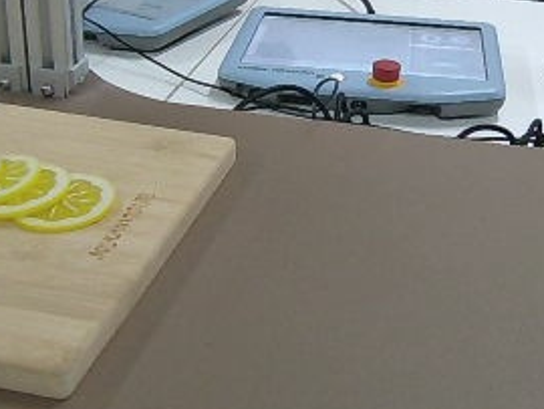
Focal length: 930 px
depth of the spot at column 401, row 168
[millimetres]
630 mm.

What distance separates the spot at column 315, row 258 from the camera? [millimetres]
537 mm.

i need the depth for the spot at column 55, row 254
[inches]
20.0 in.

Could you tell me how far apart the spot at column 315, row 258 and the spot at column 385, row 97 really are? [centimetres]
41.3 cm.

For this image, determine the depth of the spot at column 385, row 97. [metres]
0.917 m.

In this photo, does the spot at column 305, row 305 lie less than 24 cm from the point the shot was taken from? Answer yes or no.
No.

